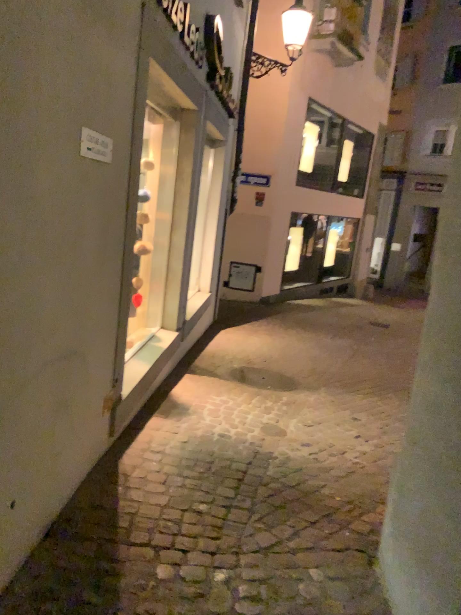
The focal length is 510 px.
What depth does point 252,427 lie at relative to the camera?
355 cm

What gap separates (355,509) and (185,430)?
1.23 meters

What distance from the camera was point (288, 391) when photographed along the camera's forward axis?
4.48 m

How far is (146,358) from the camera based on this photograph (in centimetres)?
379

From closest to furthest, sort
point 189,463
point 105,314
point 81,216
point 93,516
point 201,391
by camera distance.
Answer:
point 81,216 < point 93,516 < point 105,314 < point 189,463 < point 201,391

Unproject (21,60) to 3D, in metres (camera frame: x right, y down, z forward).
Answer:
(-0.56, -0.64, 1.36)

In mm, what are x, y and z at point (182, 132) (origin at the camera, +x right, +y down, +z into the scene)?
(-395, -1413, 4266)

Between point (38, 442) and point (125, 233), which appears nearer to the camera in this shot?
point (38, 442)

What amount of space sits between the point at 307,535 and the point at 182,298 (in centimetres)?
269

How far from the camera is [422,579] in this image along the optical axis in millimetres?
1684

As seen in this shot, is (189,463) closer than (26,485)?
No

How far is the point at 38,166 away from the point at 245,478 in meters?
1.99

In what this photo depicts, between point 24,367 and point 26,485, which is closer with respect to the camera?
point 24,367

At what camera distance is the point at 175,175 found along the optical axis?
4.32 meters

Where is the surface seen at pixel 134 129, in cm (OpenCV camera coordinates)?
(-47, -84, 251)

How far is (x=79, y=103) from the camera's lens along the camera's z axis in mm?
1780

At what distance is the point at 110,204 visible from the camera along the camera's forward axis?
2.33 metres

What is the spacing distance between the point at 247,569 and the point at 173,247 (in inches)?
116

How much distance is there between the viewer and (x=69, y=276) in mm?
1934

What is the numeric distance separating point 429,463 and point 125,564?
121cm

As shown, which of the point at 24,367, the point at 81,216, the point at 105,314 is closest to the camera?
the point at 24,367

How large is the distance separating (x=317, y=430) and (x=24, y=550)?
2.24 meters

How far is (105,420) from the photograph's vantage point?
9.00ft
